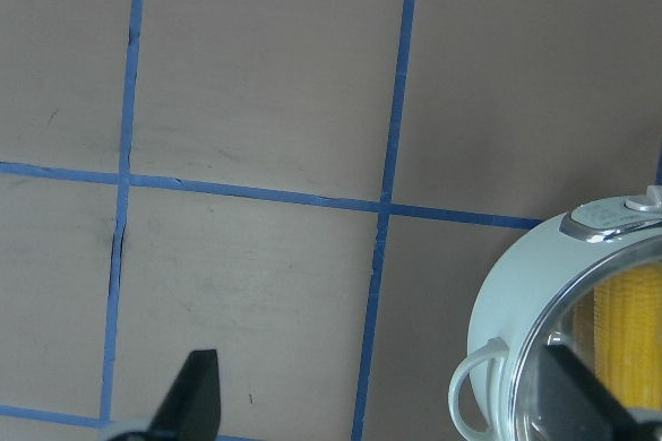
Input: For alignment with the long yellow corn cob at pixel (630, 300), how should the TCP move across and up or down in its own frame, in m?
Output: right: 0.205m / down: 0.060m
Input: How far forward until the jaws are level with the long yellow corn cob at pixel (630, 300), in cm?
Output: about 21.6cm
